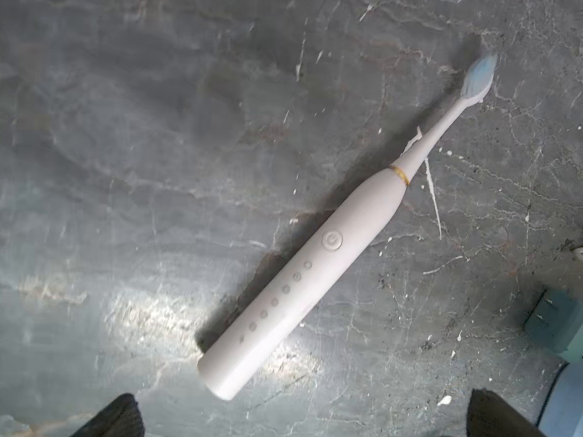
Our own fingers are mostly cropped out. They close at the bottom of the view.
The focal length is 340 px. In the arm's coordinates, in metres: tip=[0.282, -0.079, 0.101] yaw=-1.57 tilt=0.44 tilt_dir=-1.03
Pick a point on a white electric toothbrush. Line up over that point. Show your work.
White electric toothbrush: at (242, 348)
Spot straight below the gripper: (241, 286)
Gap right in the image ≈ -0.005 m
Gap up in the image ≈ -0.021 m
Image right, in the arm's axes = (cos(yaw), sin(yaw)) = (cos(-1.57), sin(-1.57)) = (0.001, -1.000)
Image up, in the arm's axes = (-sin(yaw), cos(yaw)) = (1.000, 0.001)
Move = gap right * image right + gap up * image up = -0.005 * (0.001, -1.000) + (-0.021) * (1.000, 0.001) = (-0.021, 0.005) m
New position = tip + move = (0.282, -0.079) + (-0.021, 0.005) = (0.261, -0.074) m
Length of the move = sqrt((-0.021)^2 + 0.005^2) = 0.022 m
Lined up already (within 0.02 m)? 0.022 >= 0.02, so no
